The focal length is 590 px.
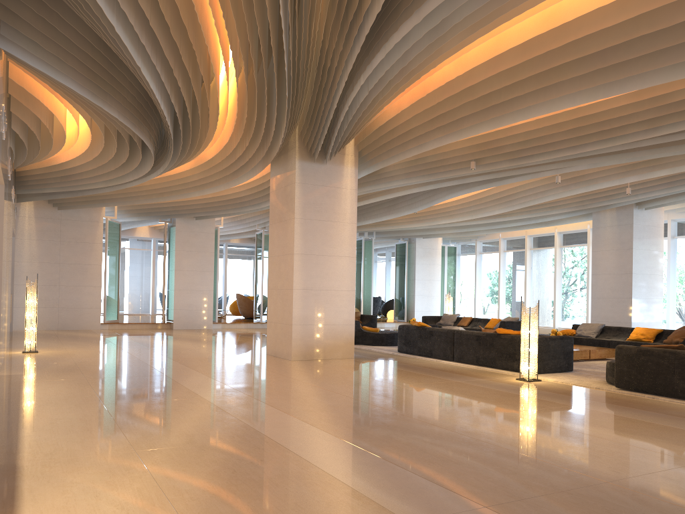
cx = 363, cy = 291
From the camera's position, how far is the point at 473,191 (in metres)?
13.0

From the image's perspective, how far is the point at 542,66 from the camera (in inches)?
266

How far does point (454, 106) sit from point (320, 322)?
14.7 feet

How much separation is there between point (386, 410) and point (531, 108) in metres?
4.42

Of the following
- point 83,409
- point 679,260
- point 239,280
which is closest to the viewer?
point 83,409

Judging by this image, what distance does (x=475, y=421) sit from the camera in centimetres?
553

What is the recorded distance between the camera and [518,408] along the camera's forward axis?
20.4ft

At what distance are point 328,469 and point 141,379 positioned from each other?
4.75m

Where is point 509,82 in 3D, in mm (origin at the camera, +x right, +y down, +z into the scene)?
(1775, -2529, 7197)

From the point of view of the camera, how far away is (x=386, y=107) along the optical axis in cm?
902

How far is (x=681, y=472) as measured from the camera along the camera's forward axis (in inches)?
157

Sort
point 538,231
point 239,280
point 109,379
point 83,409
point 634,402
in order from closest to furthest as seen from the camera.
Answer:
point 83,409
point 634,402
point 109,379
point 538,231
point 239,280

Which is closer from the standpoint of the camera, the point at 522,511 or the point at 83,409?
the point at 522,511

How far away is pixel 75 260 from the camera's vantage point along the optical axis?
57.7 ft

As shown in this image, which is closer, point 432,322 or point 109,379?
point 109,379

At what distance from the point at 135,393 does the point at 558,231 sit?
54.7ft

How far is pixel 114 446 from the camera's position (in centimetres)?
437

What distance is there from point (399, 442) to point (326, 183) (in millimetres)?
6892

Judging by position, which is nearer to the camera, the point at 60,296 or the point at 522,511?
the point at 522,511

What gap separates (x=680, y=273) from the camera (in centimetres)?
1662

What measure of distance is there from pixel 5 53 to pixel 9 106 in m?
2.75

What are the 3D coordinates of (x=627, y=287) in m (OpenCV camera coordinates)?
(6.71, -0.10, 15.07)

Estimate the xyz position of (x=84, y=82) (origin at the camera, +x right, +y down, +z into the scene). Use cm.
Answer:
(-332, -249, 708)
